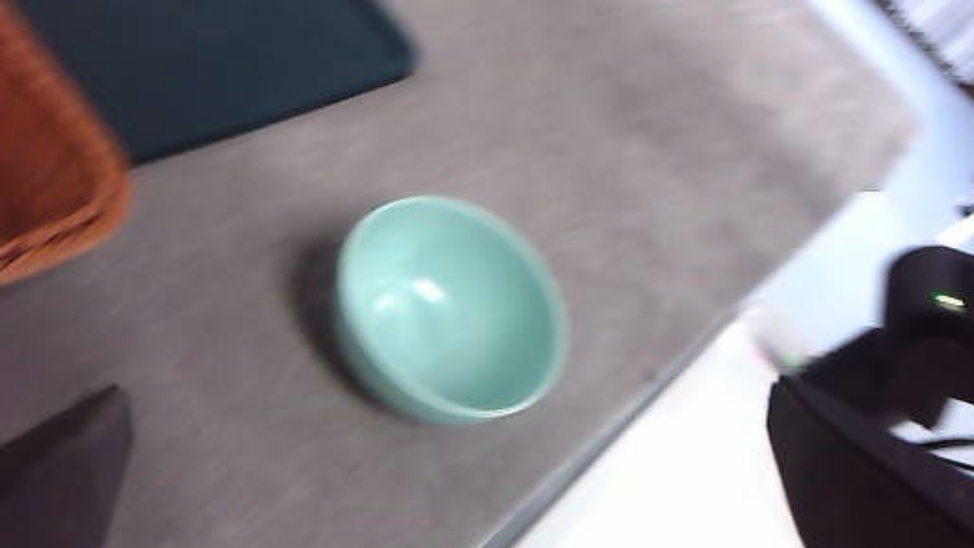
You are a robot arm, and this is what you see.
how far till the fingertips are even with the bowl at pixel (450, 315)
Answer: Roughly 31 centimetres ahead of the tips.
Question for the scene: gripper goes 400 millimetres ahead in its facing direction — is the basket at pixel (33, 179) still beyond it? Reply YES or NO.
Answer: NO
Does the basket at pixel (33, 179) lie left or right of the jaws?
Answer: Left for the basket at pixel (33, 179).
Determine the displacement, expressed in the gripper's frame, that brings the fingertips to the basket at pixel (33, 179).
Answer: Shift 18 centimetres left, 5 centimetres down and 25 centimetres forward.
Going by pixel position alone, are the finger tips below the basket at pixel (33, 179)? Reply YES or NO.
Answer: YES.
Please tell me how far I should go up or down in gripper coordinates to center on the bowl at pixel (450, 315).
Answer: The gripper's vertical error to the bowl at pixel (450, 315), expressed in its own frame, is 15 centimetres down.
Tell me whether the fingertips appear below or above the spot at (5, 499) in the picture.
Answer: In the picture, the fingertips are above the spot at (5, 499).
